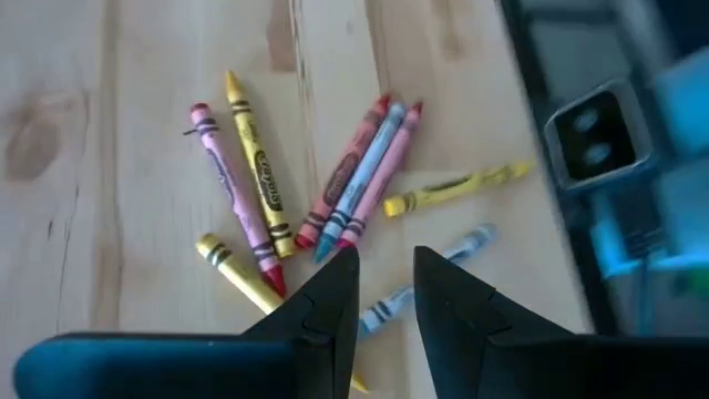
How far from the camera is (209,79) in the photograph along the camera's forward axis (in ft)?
0.56

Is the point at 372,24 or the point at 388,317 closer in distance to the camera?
the point at 388,317

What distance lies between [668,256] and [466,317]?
165 mm

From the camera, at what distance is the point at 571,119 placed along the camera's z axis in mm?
189

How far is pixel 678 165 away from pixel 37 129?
28.2cm

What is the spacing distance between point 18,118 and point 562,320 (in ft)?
0.88

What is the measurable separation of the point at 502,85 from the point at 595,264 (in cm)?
11.6

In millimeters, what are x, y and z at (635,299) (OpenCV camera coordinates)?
(148, 52, 189)

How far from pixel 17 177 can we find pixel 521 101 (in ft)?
0.83

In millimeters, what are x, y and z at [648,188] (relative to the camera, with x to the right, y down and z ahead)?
(138, -6, 167)

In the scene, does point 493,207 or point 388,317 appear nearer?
point 388,317

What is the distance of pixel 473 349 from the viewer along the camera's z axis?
0.206 feet

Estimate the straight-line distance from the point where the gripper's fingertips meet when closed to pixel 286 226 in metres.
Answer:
0.06

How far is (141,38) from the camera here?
16.8 centimetres

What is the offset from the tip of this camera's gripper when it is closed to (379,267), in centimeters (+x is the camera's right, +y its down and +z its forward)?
(0.0, 1.1, 5.8)

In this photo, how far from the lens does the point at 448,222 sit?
0.599 feet

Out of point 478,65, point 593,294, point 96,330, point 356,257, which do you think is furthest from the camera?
point 478,65

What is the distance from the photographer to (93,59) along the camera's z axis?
160 millimetres

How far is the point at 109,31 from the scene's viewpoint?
0.17m

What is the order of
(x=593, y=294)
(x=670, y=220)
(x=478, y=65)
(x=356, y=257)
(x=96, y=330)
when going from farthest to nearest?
(x=478, y=65) → (x=593, y=294) → (x=670, y=220) → (x=96, y=330) → (x=356, y=257)

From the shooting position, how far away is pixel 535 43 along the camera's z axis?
23.3 centimetres

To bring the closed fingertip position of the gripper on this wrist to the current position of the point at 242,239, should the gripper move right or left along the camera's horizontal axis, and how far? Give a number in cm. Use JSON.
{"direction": "left", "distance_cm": 6.0}

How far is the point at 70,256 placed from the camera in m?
0.14

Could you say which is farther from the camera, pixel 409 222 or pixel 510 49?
pixel 510 49

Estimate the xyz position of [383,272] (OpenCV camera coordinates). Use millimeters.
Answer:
(13, 32, 167)

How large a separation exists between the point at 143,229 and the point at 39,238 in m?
0.04

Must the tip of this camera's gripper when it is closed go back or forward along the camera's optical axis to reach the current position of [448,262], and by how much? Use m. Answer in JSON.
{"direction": "back", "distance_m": 0.018}
